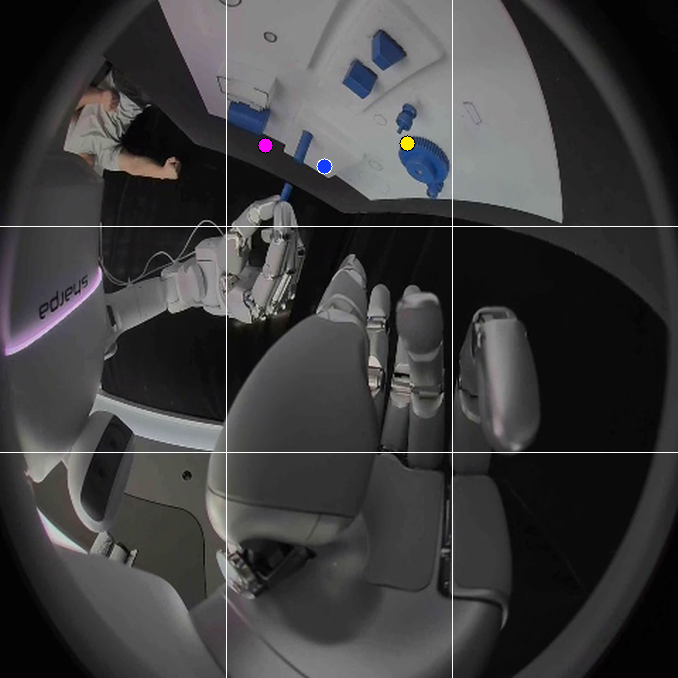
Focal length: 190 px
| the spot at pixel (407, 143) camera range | 16 centimeters. |
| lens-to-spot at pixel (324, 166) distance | 30 centimeters. |
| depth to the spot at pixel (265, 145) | 32 centimeters. |
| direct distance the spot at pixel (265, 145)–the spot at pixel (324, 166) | 17 centimeters. |
